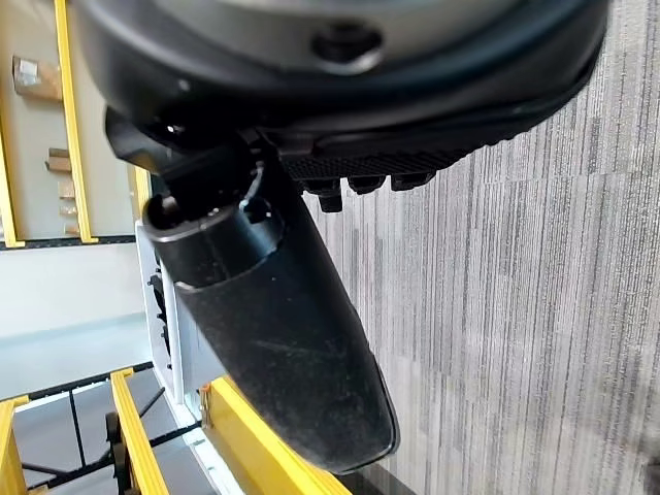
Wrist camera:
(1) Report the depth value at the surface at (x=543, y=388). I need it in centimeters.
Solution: I'd estimate 60.2 cm.
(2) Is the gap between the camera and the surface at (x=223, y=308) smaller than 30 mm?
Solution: Nope
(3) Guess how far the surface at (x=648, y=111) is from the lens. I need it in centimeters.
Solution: 45.0 cm.
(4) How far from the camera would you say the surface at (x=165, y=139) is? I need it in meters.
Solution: It's 0.057 m away.
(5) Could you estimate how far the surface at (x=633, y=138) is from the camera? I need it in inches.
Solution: Maybe 18.4 in.
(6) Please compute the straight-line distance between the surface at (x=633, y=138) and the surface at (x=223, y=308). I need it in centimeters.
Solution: approx 65.7 cm
